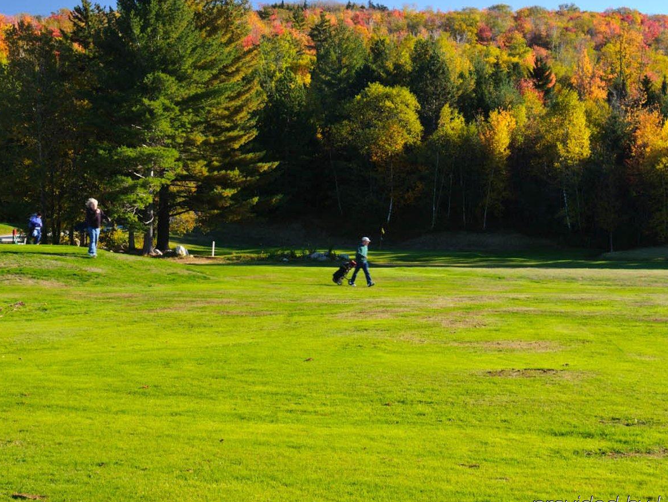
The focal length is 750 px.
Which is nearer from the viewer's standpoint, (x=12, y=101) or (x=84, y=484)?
(x=84, y=484)

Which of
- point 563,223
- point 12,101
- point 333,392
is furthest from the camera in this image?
point 563,223

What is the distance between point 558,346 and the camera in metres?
15.4

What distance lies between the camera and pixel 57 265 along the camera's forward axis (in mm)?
29241

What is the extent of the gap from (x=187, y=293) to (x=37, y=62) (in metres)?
30.4

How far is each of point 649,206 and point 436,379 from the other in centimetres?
6639

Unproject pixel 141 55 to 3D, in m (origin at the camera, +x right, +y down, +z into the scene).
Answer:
(-12.10, -12.27, 46.70)

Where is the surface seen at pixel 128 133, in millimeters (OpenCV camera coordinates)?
(-12603, -7201, 45703)

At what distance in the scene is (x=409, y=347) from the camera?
15163 mm

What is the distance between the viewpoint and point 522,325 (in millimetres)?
18337

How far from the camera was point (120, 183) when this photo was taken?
44278mm

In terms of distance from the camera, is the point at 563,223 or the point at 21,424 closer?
the point at 21,424

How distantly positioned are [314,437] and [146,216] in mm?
43628

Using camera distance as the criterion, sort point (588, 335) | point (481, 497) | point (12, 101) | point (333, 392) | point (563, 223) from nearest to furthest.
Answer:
point (481, 497)
point (333, 392)
point (588, 335)
point (12, 101)
point (563, 223)

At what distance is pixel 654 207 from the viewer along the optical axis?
71075mm

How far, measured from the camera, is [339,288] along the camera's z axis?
2929 centimetres

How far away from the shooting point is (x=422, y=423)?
9.66 m

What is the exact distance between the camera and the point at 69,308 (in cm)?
2121

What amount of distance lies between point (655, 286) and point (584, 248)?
146ft

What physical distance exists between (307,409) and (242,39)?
178 feet

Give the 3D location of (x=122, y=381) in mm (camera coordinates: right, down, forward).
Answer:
(-3403, 2088, 12025)

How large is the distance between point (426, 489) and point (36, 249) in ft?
93.0

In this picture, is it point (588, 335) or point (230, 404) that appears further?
point (588, 335)
